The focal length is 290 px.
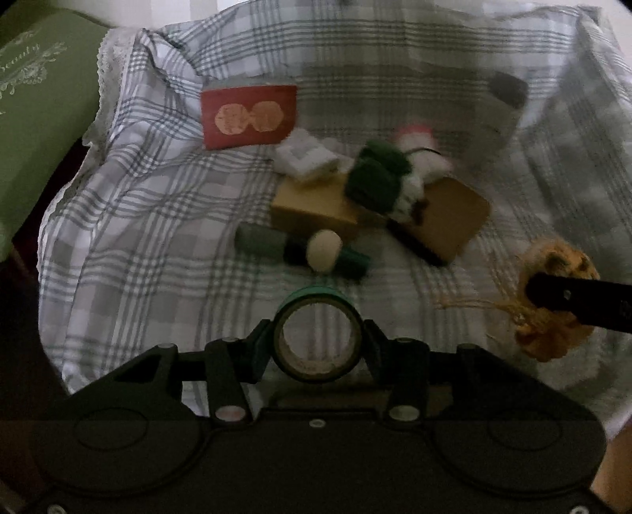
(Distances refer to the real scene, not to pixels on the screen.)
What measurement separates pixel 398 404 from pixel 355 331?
2.65 inches

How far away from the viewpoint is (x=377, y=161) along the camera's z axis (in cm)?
24.9

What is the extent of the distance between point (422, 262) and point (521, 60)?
418mm

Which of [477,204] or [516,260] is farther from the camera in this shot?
[477,204]

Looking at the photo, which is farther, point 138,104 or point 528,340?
point 138,104

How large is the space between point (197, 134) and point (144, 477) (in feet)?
1.559

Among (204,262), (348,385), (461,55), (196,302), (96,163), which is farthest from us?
(461,55)

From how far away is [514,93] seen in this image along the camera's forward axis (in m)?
0.276

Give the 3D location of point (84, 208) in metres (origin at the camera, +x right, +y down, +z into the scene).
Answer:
(-0.280, -0.060, 0.266)

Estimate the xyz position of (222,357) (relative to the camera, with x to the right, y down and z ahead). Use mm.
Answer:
(-32, 32, 89)

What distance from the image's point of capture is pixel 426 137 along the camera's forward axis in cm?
34.9

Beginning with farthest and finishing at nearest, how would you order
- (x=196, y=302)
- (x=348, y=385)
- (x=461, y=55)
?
1. (x=461, y=55)
2. (x=196, y=302)
3. (x=348, y=385)

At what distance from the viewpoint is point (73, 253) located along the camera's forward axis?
0.252 meters

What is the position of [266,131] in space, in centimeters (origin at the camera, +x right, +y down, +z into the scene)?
(-7.7, -18.7, 40.2)

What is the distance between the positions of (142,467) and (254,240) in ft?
0.766

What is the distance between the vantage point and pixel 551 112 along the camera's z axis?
0.352 metres

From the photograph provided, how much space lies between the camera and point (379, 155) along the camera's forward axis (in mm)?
252

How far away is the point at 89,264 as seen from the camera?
0.749 ft

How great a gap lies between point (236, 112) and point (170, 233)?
0.204m

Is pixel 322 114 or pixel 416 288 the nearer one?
pixel 416 288

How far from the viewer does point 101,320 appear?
0.212 metres

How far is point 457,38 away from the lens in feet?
1.075

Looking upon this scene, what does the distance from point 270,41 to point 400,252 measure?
0.373m
